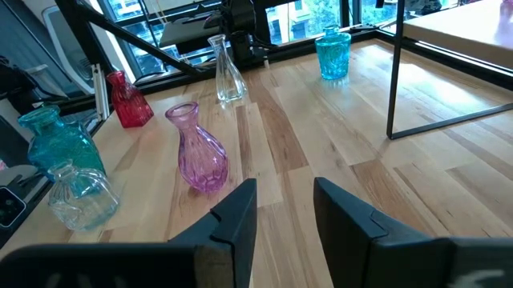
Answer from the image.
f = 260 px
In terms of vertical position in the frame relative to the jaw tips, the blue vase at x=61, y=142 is further up.
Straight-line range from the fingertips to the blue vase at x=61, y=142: 34.9 cm.
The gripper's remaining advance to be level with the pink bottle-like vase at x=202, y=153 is 18.5 cm.
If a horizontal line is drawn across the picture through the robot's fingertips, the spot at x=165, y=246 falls below it.
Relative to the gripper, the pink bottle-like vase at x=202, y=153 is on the left.
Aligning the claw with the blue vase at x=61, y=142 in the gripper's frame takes 26.9 cm to the left and 5.9 cm down.
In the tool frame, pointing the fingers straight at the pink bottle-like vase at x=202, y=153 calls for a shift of 8.0 cm to the left and 6.1 cm down.
